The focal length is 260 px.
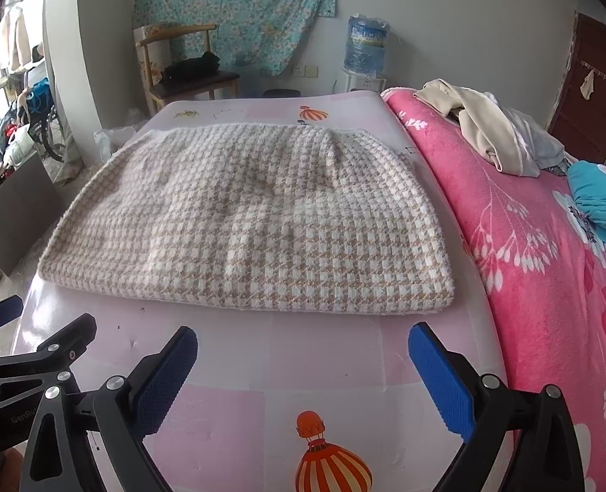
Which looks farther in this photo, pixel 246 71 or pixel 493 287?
pixel 246 71

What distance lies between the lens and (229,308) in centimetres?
23.6

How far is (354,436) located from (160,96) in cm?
130.3

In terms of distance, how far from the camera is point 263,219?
0.801ft

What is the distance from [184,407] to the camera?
17.4 centimetres

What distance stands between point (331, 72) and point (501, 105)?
4.755ft

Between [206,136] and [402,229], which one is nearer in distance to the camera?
[402,229]

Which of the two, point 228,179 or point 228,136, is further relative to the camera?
point 228,136

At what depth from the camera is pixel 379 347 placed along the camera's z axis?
21.8 cm

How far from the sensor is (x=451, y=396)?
0.067 m

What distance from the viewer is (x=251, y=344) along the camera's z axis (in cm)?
21.6

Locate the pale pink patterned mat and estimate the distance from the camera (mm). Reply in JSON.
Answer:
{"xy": [313, 358], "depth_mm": 211}

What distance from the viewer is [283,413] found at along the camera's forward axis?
0.179 metres

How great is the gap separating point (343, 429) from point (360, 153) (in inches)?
12.83

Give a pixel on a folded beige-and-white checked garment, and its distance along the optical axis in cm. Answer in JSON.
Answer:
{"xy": [253, 225], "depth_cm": 23.9}

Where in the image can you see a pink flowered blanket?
(538, 272)

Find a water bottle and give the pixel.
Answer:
(366, 44)

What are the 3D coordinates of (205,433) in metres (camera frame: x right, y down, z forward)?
(-0.079, 0.151, 0.162)

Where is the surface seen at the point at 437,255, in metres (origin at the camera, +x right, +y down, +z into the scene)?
(0.131, 0.009, 0.232)

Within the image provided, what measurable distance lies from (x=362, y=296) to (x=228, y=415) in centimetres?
15.2

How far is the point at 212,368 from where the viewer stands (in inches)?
7.82
